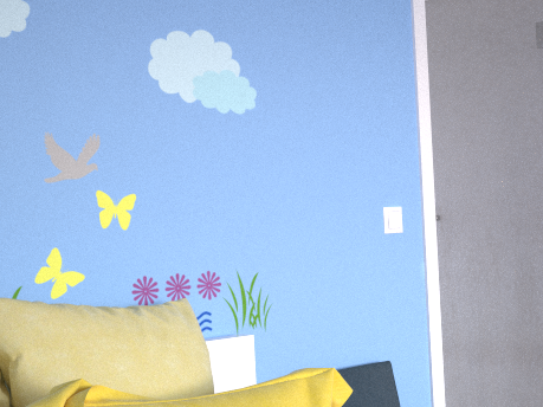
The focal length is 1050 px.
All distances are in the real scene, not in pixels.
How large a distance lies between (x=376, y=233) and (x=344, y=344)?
1.16 feet

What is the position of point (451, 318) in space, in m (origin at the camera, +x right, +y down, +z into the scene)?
(0.76, 0.49, 4.37)

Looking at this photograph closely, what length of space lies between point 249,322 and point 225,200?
0.33 meters

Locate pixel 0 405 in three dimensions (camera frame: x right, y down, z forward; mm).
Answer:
(-510, 382, 2010)

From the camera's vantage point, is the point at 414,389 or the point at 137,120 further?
the point at 414,389

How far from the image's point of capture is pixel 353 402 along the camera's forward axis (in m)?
2.94

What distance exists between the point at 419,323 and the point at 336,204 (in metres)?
0.50

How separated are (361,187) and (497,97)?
1319 mm

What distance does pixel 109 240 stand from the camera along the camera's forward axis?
8.34 feet

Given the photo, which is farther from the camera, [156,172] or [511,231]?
[511,231]

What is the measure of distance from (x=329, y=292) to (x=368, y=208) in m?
0.30

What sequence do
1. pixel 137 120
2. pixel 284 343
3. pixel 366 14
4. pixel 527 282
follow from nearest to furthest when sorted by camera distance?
pixel 137 120 < pixel 284 343 < pixel 366 14 < pixel 527 282

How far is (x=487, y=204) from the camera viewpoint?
4.22m

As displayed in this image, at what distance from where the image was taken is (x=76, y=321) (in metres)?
2.14

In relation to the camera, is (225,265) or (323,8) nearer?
(225,265)

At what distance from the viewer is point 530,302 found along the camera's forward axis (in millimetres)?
4085

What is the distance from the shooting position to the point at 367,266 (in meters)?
3.10

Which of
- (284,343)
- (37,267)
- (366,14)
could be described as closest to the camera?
(37,267)

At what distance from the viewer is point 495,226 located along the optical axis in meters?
4.20

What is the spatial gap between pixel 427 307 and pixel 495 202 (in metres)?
1.09

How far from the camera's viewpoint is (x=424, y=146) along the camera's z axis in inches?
129

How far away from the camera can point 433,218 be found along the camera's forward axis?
129 inches

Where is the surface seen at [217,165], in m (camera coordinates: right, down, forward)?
(-0.14, -0.10, 2.76)
